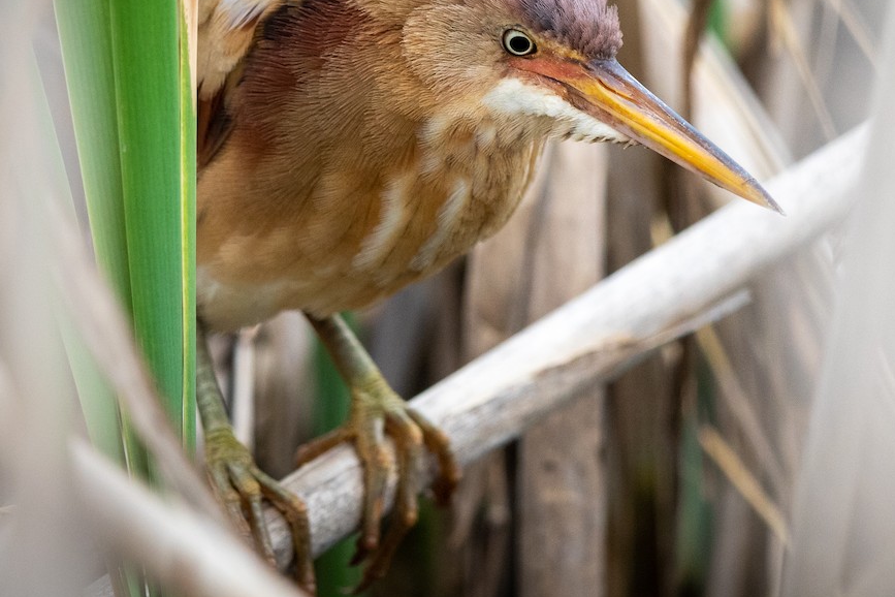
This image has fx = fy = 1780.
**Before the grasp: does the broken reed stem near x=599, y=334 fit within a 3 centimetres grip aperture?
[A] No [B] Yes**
B

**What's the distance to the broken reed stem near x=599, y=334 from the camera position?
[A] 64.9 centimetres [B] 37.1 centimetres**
B

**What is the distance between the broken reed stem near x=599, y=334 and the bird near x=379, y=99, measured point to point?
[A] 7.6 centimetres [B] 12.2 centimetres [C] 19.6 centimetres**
A

